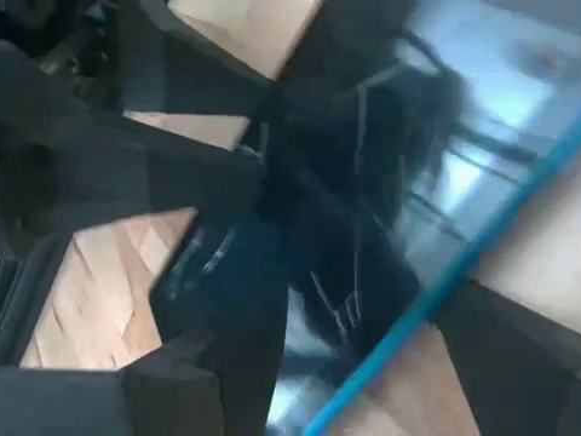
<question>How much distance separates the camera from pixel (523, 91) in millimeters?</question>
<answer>82mm</answer>
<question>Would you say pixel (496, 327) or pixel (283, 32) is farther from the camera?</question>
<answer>pixel (283, 32)</answer>
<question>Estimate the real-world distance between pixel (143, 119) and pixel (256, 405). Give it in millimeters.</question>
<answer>166mm</answer>
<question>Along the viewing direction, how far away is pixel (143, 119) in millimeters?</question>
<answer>203mm</answer>
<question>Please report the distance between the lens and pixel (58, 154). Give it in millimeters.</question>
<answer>100mm</answer>
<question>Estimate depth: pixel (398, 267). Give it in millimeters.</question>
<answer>96mm</answer>
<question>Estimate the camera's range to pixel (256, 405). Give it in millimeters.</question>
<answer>76mm</answer>
